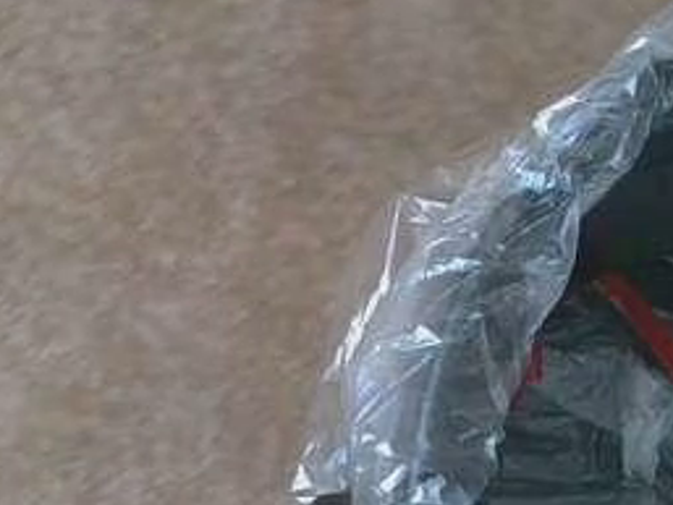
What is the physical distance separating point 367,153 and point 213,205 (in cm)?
7.2

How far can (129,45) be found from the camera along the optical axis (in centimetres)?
44.4

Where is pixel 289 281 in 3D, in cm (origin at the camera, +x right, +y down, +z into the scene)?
(-2.0, 1.2, 43.6)

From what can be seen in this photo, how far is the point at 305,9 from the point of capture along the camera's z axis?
1.520ft

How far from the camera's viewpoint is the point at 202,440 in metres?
0.415

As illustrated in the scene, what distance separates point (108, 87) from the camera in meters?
0.439

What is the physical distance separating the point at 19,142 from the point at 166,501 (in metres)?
0.159

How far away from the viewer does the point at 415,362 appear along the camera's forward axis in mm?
186

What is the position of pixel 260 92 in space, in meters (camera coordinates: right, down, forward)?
(-0.034, -0.070, 0.452)

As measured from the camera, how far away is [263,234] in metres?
0.439

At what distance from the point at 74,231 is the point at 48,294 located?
28 mm

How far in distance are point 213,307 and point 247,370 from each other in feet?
0.098

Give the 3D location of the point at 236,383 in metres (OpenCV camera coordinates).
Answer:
(-0.041, 0.054, 0.423)

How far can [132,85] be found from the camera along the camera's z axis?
0.442m

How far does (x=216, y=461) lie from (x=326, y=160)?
0.137 meters

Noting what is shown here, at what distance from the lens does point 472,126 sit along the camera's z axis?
466 mm

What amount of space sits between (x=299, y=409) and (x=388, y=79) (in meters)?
0.153

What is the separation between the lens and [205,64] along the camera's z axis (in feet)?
1.476
